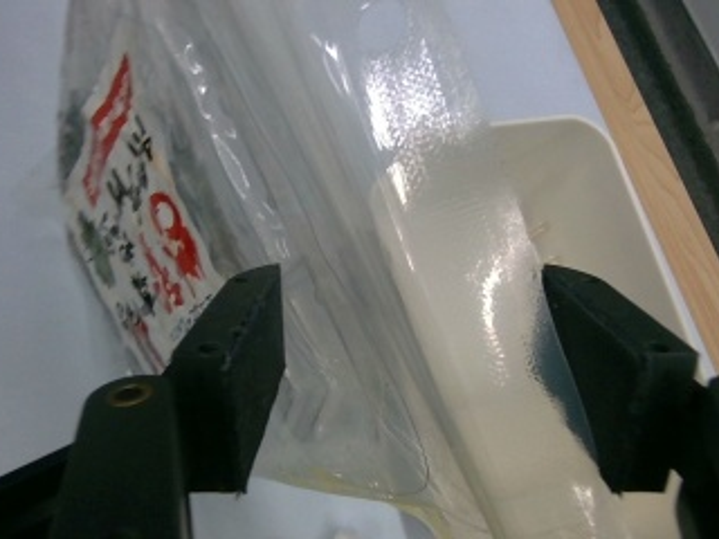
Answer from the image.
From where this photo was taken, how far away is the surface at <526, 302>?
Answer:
Approximately 9.2 cm.
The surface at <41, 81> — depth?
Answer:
Approximately 32.4 cm.
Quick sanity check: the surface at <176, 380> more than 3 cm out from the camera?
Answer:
Yes.
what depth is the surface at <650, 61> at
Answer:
Approximately 130.1 cm.
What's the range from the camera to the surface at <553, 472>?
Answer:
Approximately 8.7 cm.
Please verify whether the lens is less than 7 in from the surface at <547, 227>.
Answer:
No.
